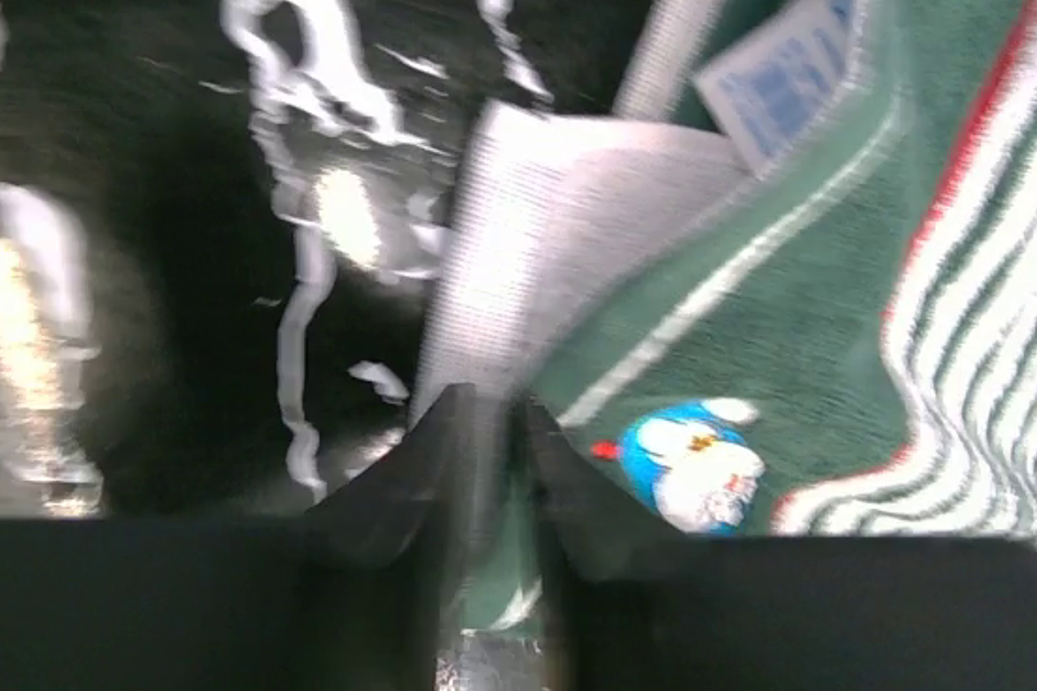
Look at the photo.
Jaw opening for the small label at column 769, row 85? No need to be exact. Don't use digits.
Two centimetres.
So how long's the small label at column 769, row 85? No need to be exact. Don't use digits.
Four centimetres.
